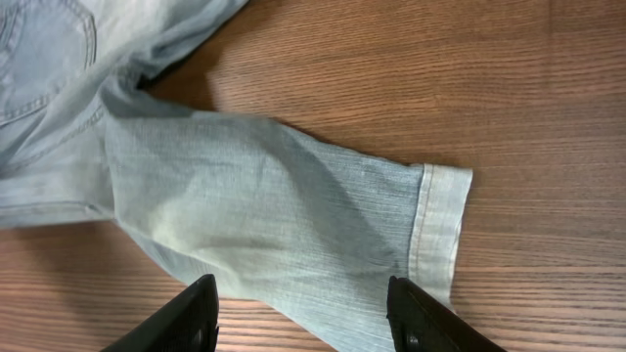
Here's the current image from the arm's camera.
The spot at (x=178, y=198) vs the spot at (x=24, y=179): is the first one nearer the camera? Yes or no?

yes

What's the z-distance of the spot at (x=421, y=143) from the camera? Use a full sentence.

The spot at (x=421, y=143) is at a depth of 24.2 centimeters.

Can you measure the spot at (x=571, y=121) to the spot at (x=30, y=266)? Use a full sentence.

Measured in 3D, the distance from the spot at (x=571, y=121) to the spot at (x=30, y=266) is 52.5 centimeters.

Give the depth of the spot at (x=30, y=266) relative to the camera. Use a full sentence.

The z-distance from the camera to the spot at (x=30, y=266) is 34.7 centimeters.

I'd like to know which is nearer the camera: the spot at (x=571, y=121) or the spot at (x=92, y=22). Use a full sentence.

Depth-wise, of the spot at (x=571, y=121) and the spot at (x=92, y=22), the nearer is the spot at (x=571, y=121).

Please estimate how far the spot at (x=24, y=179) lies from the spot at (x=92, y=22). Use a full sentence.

The spot at (x=24, y=179) and the spot at (x=92, y=22) are 18.1 centimeters apart.

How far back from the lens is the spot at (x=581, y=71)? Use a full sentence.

From where the picture was taken, the spot at (x=581, y=71) is about 21.4 centimeters away.

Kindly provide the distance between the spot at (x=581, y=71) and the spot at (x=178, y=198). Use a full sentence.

The distance separating the spot at (x=581, y=71) and the spot at (x=178, y=198) is roughly 32.4 centimeters.

